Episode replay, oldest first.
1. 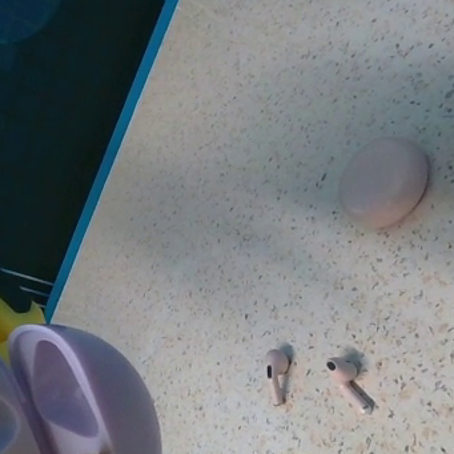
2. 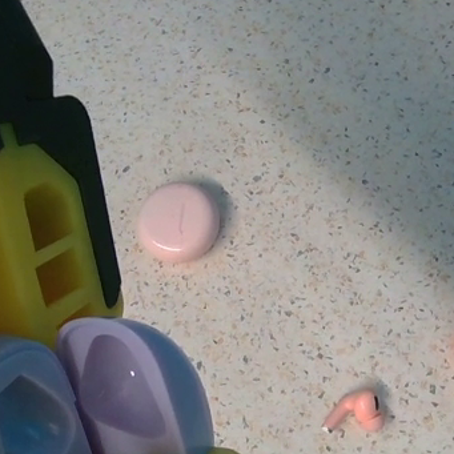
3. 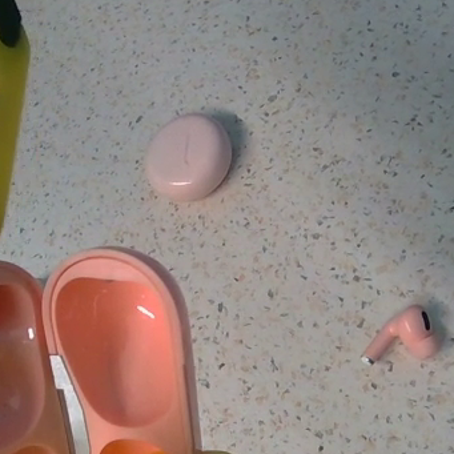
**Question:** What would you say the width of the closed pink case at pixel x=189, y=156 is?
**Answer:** 5.0 cm

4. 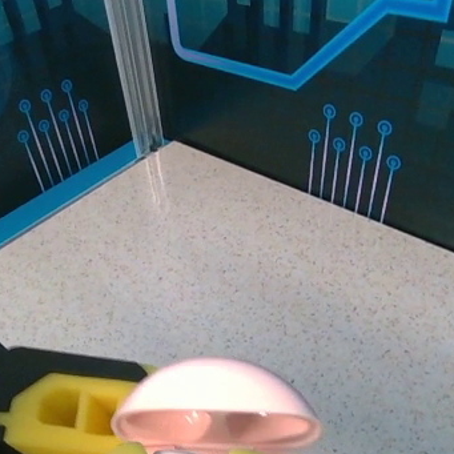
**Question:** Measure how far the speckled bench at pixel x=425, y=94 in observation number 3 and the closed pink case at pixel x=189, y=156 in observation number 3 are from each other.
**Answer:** 11.7 cm

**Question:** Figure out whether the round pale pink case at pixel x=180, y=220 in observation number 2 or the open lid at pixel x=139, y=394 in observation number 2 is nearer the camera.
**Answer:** The open lid

